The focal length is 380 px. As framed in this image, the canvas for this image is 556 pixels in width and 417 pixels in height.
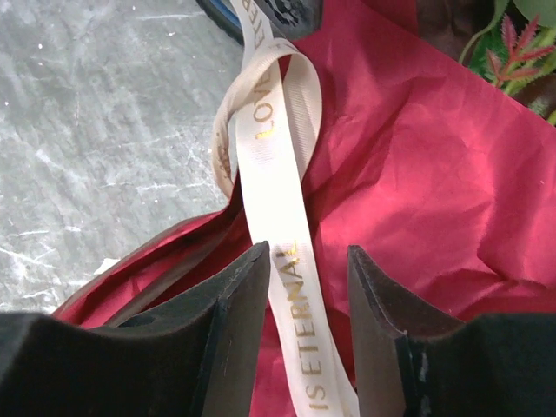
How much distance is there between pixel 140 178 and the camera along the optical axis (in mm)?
250

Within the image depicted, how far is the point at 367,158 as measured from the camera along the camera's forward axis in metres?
0.165

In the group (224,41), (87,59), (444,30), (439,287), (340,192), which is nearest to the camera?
(439,287)

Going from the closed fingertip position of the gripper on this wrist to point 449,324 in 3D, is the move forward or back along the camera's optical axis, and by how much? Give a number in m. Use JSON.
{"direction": "back", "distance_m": 0.081}

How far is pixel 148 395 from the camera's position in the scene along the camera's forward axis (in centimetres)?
5.6

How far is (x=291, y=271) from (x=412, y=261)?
51 millimetres

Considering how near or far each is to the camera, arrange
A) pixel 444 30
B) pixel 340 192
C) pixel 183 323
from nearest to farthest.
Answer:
pixel 183 323
pixel 340 192
pixel 444 30

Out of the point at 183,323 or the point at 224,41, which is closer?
the point at 183,323

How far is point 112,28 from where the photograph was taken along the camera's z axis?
246 mm

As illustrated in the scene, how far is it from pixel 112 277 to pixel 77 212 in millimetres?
89

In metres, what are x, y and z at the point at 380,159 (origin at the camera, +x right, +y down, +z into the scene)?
(0.045, -0.021, 0.160)

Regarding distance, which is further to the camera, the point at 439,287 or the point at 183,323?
the point at 439,287

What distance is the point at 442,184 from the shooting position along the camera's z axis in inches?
5.71

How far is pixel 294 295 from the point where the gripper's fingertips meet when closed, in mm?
24

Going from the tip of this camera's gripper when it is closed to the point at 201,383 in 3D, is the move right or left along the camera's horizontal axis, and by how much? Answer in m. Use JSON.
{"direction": "left", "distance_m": 0.025}

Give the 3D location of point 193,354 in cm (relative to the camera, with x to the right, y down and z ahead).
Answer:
(-1.4, 2.4, 6.4)

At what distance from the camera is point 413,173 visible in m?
0.151

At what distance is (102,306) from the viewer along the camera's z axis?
203 mm

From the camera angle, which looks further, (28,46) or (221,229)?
(28,46)

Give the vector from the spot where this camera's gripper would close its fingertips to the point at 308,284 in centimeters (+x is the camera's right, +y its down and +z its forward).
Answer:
(0.2, 1.4, 1.0)

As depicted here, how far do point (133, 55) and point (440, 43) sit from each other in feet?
0.608

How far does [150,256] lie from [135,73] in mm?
124

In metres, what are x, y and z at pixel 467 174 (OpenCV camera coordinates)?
(0.075, -0.014, 0.141)

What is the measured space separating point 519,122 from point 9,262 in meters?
0.317

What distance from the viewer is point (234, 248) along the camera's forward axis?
18.5 centimetres

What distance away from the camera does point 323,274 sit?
162 millimetres

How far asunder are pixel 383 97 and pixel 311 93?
3.3 centimetres
